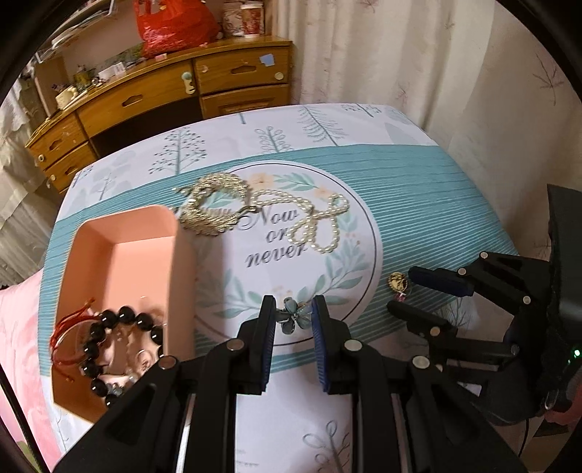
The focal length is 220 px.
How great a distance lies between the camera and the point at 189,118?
68.3 cm

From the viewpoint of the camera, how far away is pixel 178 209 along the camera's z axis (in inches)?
8.37

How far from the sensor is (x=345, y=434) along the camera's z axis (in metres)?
0.116

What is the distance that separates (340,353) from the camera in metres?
0.077

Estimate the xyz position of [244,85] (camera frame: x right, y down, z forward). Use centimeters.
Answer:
(-16.1, -58.0, 64.6)

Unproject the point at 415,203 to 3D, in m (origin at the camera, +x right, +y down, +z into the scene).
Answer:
(0.147, -0.050, 0.228)

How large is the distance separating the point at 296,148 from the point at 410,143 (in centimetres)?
19.3

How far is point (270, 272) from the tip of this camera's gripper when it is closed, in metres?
0.055

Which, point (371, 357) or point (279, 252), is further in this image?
point (279, 252)

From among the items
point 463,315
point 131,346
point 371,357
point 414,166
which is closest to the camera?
point 371,357

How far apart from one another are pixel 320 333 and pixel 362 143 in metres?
0.280

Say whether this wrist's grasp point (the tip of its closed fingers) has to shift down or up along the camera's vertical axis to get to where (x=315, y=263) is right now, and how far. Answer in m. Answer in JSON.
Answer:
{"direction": "up", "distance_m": 0.021}

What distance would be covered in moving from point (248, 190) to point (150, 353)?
0.183 metres

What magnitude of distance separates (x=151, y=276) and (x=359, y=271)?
0.601ft

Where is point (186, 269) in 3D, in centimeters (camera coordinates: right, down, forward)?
(-7.9, 1.8, 15.8)

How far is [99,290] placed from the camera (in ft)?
0.520

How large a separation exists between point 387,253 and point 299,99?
73.6 cm

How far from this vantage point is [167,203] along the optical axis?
0.713 ft

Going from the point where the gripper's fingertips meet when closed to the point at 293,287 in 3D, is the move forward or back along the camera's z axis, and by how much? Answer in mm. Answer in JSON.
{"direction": "forward", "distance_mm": 45}

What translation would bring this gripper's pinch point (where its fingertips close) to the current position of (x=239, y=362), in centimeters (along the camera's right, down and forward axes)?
(-1.8, 0.8, -5.7)

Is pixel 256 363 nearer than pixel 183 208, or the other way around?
pixel 256 363

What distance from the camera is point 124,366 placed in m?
0.121

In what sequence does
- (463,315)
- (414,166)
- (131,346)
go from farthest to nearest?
(414,166) > (463,315) > (131,346)

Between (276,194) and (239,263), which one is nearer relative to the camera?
(239,263)

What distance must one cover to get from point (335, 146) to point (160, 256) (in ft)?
0.808

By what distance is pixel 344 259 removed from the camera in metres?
0.190

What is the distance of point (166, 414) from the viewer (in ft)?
0.145
